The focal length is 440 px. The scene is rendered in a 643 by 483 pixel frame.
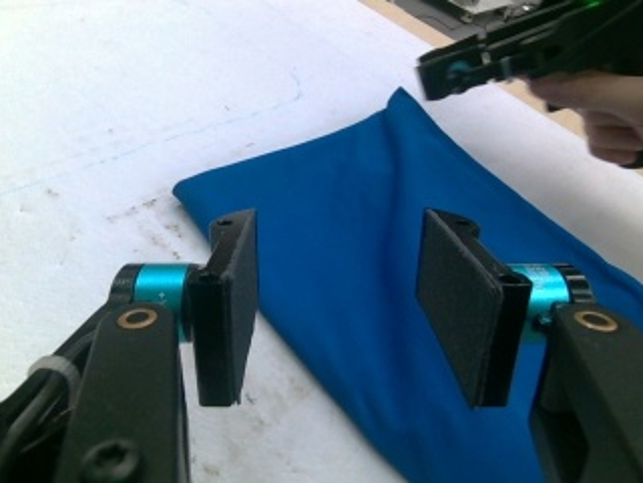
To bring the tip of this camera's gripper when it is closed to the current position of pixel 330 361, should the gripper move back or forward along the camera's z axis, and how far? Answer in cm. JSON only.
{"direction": "forward", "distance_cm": 7.0}

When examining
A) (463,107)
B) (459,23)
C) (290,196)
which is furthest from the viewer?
(459,23)

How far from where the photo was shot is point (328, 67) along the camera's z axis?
0.37m

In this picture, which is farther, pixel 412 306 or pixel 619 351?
pixel 412 306

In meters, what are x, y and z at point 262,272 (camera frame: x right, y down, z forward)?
(-0.027, 0.014, 0.198)

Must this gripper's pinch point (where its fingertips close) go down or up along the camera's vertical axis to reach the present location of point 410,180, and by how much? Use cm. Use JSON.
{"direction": "up", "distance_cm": 3.9}

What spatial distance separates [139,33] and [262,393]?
0.29 m

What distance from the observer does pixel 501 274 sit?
3.24 inches

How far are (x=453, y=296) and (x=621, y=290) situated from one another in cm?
20.7

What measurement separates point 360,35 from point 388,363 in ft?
1.15

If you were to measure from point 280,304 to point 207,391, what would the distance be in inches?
4.16

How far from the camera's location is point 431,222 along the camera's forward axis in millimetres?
116

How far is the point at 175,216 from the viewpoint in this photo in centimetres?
21.4

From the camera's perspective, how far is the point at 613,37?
0.738 ft

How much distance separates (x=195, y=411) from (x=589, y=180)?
34.1cm

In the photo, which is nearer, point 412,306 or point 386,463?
point 386,463

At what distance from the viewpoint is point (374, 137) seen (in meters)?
0.29

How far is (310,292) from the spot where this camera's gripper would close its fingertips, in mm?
92

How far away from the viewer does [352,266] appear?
21.8 centimetres

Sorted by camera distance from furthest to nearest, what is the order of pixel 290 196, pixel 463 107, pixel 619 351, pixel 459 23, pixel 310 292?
pixel 459 23 > pixel 463 107 > pixel 290 196 > pixel 310 292 > pixel 619 351

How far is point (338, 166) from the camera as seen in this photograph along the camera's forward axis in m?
0.26

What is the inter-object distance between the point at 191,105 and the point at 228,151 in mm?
51

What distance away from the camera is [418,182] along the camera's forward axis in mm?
266

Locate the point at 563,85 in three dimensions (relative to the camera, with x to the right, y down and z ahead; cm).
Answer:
(13.6, -8.8, 25.0)

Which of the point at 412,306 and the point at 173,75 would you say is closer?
the point at 412,306

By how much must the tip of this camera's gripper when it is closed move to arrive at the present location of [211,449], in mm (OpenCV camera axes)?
(-43, 70, 37)

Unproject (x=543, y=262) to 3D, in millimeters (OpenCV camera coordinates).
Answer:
(127, 12, 255)
